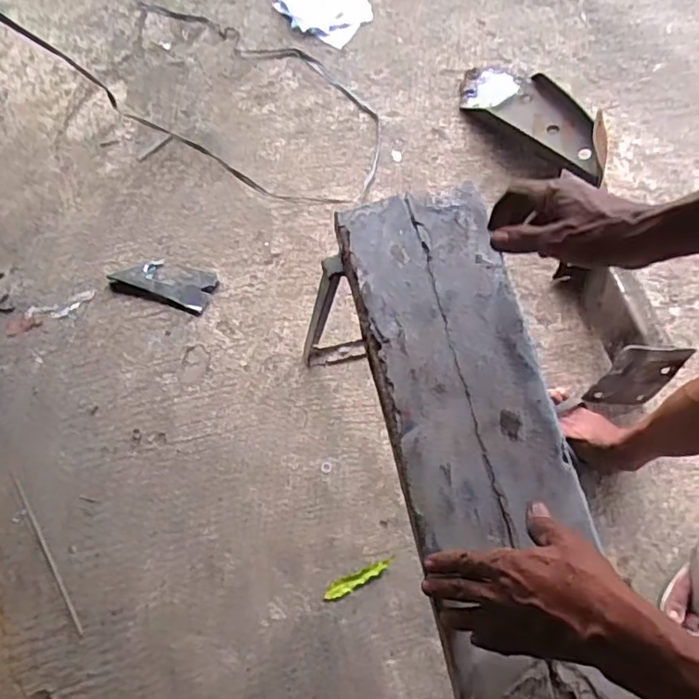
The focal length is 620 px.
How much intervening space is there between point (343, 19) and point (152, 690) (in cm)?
129.2

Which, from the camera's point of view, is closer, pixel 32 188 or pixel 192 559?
pixel 192 559

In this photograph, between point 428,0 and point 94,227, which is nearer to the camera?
point 94,227

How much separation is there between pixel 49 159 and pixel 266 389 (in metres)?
0.636

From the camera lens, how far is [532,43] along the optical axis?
1.333 m

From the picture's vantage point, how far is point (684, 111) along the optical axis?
1313 mm

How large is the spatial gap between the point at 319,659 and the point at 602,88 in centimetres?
125.6

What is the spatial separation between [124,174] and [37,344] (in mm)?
362

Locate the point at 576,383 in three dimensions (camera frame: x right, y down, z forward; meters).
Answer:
(0.404, 0.061, 1.069)

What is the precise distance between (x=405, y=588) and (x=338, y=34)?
109.8cm

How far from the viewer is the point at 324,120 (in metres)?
1.224

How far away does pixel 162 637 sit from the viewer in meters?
0.953

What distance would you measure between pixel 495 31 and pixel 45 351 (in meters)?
1.104

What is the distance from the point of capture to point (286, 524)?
3.269 feet

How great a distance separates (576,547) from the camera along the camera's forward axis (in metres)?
0.447

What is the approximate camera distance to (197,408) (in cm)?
105.6

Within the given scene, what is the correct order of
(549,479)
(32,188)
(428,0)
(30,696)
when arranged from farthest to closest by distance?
(428,0) → (32,188) → (30,696) → (549,479)

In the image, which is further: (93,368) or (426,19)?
(426,19)

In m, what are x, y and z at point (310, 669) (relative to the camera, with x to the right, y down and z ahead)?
(-0.057, 0.482, 0.932)

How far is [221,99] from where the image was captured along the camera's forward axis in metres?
1.249

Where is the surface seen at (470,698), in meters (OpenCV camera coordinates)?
(0.103, 0.295, 0.514)

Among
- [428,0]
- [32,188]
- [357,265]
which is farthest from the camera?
[428,0]

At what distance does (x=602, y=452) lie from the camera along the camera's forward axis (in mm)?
926
